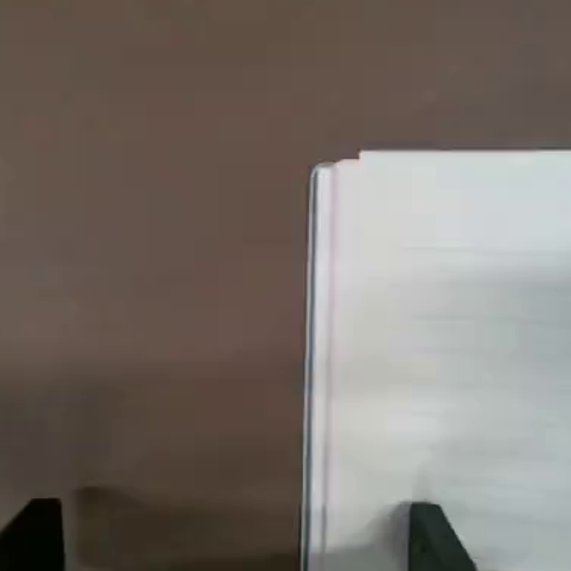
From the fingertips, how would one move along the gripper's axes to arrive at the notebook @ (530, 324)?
right: 7.0 centimeters, up: 5.1 centimeters, back: 1.0 centimeters
